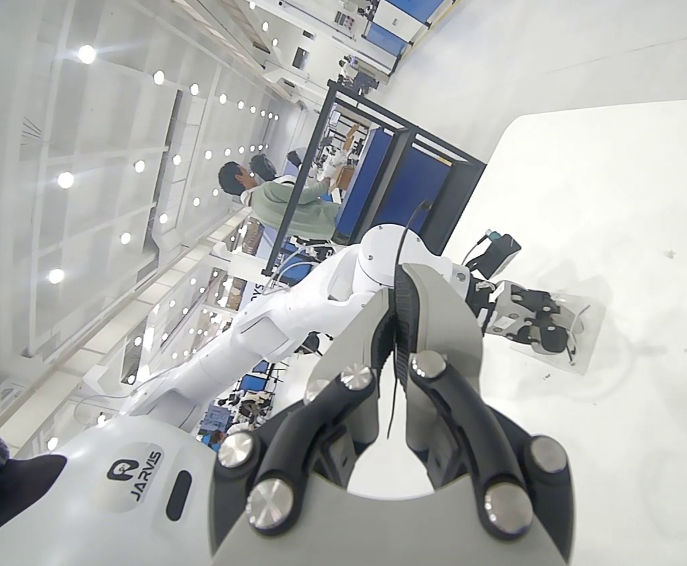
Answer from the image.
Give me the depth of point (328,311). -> Roughly 398 mm.
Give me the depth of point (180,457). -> Roughly 484 mm.
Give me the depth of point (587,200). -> Roughly 424 mm.
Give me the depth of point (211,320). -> Roughly 6620 mm.
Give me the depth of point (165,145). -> Roughly 5557 mm.
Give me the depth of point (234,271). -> Roughly 6679 mm.
